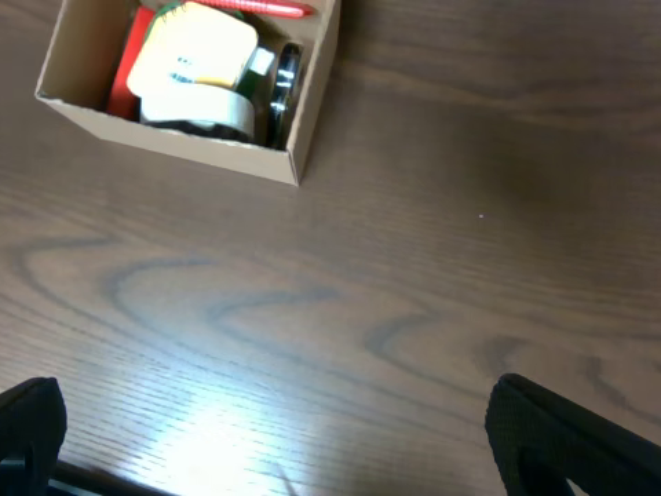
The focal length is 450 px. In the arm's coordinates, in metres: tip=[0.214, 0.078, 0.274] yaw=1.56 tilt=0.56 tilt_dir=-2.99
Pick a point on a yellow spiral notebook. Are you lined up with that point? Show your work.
Yellow spiral notebook: pixel (201, 43)
Spot straight below the gripper: (309, 329)
Offset right in the image: about -0.069 m
Offset up in the image: about 0.197 m
Image right, in the arm's axes = (cos(yaw), sin(yaw)) = (cos(1.56), sin(1.56)) = (0.011, 1.000)
Image up, in the arm's axes = (-sin(yaw), cos(yaw)) = (-1.000, 0.011)
Move = offset right * image right + offset up * image up = -0.069 * (0.011, 1.000) + 0.197 * (-1.000, 0.011) = (-0.198, -0.067) m
New position = tip + move = (0.214, 0.078) + (-0.198, -0.067) = (0.016, 0.011) m
Length of the move = sqrt((-0.198)^2 + (-0.067)^2) = 0.209 m
Lined up (within 0.02 m)? 0.209 >= 0.02, so no
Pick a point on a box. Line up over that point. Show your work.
Box: pixel (94, 21)
Spot straight below the gripper: (309, 329)
Offset right in the image: about -0.165 m
Offset up in the image: about 0.240 m
Image right, in the arm's axes = (cos(yaw), sin(yaw)) = (cos(1.56), sin(1.56)) = (0.011, 1.000)
Image up, in the arm's axes = (-sin(yaw), cos(yaw)) = (-1.000, 0.011)
Move = offset right * image right + offset up * image up = -0.165 * (0.011, 1.000) + 0.240 * (-1.000, 0.011) = (-0.242, -0.162) m
New position = tip + move = (0.214, 0.078) + (-0.242, -0.162) = (-0.028, -0.084) m
Length of the move = sqrt((-0.242)^2 + (-0.162)^2) = 0.291 m
Already lined up (within 0.02 m)? 0.291 >= 0.02, so no
